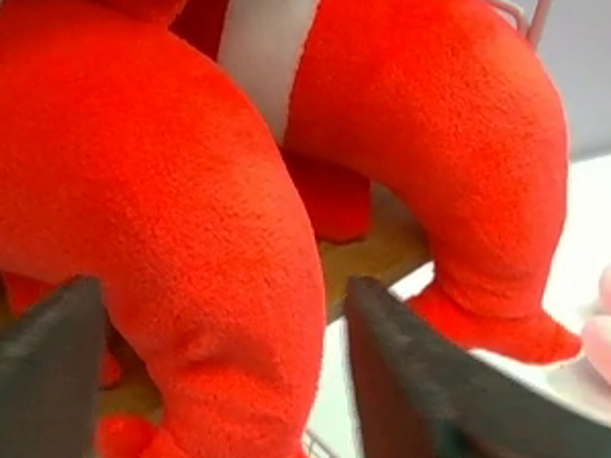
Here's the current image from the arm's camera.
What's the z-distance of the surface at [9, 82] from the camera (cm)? 16 centimeters
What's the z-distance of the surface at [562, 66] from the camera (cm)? 71 centimeters
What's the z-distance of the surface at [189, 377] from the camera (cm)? 17 centimeters
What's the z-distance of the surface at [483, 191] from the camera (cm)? 22 centimeters
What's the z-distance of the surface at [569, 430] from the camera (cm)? 8 centimeters
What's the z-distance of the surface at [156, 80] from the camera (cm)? 16 centimeters
